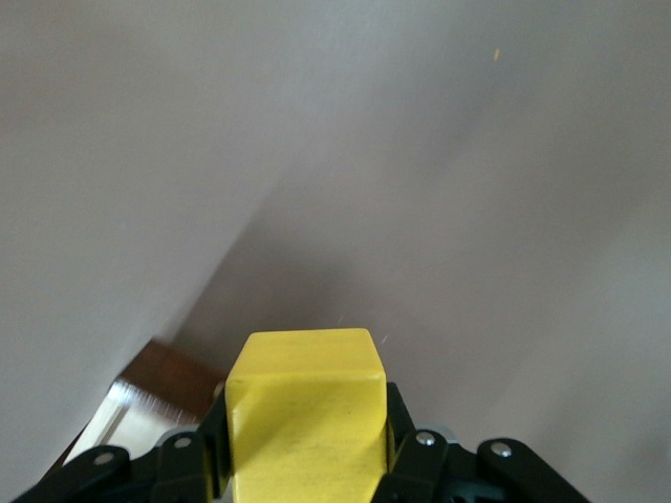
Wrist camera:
> So how far away from us is the yellow block at (304, 420) in this picture, in centimeters?
12.2
> Work out how far pixel (637, 122) is from the camera's viewpoint. I need it in centimeters.
43.1
> What's the spatial distance between pixel (637, 122) and the yellow block at (304, 420), in centimeters?
49.1
> Could you estimate how far pixel (36, 135) is from the camera, in centimeters?
36.9
> i need the depth for pixel (28, 255)
I need it in centimeters.
38.7
> I want to know how far pixel (521, 392) is from the camera. I need it in centimeters.
47.7
> Between pixel (158, 78) and pixel (28, 255), how far is it, in centimeters?
21.1
